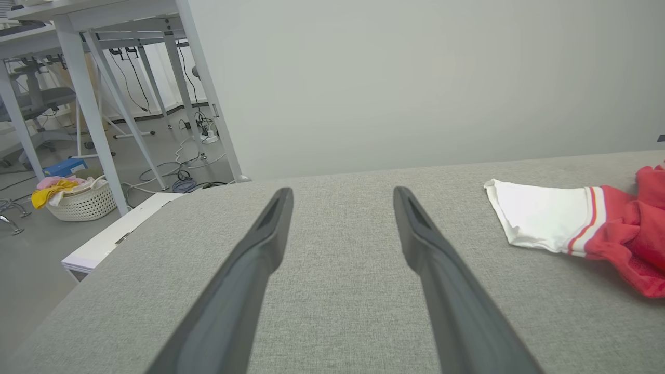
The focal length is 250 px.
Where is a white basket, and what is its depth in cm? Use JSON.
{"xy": [86, 205], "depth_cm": 101.5}
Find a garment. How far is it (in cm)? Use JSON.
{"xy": [589, 222], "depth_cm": 26.2}
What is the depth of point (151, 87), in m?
2.19
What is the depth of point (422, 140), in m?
0.65
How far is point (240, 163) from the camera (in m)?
0.73
